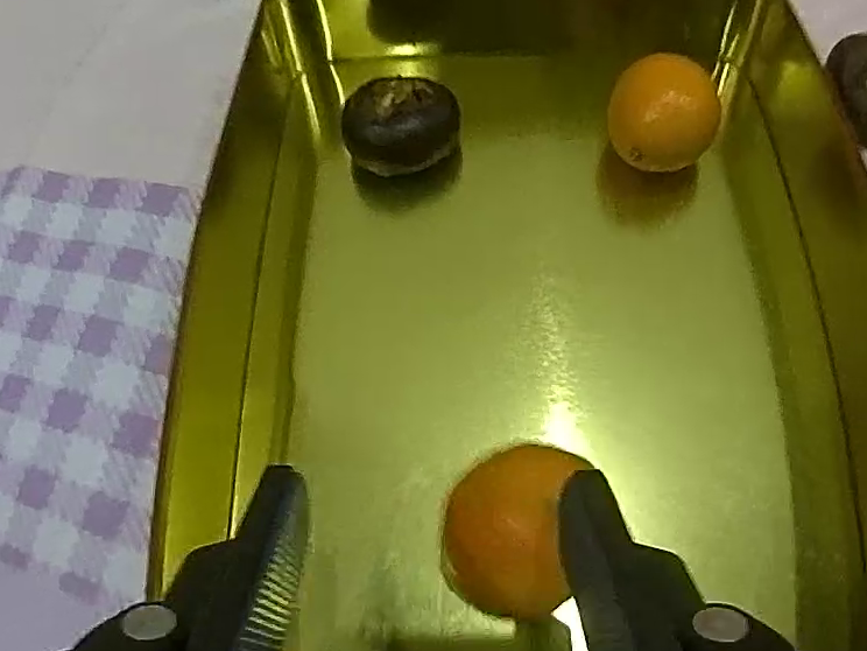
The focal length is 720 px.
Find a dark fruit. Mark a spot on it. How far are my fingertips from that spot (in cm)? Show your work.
Where the fingertips would meet: pixel (427, 490), depth ≈ 13.1 cm
Dark fruit: pixel (400, 118), depth ≈ 22.0 cm
Forward = object depth - fingertip depth = 22.0 - 13.1 = 8.9 cm
Right of the fingertips ≈ -0.9 cm
Down from the fingertips ≈ -9.2 cm
Straight-line distance = √(forward² + right² + down²) = √(8.9² + (-0.9)² + (-9.2)²) = 12.8 cm
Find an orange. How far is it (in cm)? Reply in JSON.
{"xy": [662, 111], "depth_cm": 20.4}
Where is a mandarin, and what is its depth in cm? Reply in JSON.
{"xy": [505, 541], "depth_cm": 15.0}
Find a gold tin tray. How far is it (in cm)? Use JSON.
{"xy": [239, 231], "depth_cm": 19.7}
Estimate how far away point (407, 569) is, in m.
0.18
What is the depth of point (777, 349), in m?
0.20
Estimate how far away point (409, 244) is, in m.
0.22
